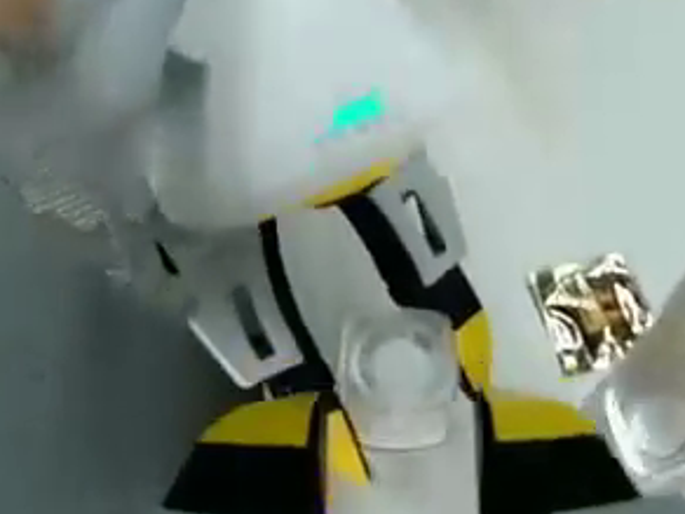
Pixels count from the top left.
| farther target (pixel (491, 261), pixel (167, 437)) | Pixel (491, 261) |
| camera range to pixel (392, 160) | 9 cm |
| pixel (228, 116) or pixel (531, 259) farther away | Pixel (531, 259) |
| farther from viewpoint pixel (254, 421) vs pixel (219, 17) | Pixel (254, 421) |
